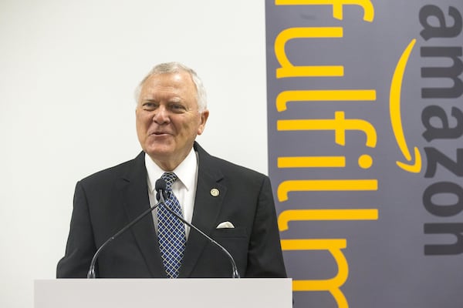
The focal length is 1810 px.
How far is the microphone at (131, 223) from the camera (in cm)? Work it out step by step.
Edges: (165, 184), (87, 274)
Physical span across the view ≈ 26.9 cm
Span in pixels = √((165 - 87)² + (274 - 184)²) = 119 px
Depth = focal length × physical span / span in pixels = 1810 × 26.9 / 119 = 409.2 cm
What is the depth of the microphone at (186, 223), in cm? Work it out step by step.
Edges: (156, 191), (240, 276)
Physical span across the view ≈ 26.9 cm
Span in pixels = √((240 - 156)² + (276 - 191)²) = 120 px
Depth = focal length × physical span / span in pixels = 1810 × 26.9 / 120 = 405.7 cm
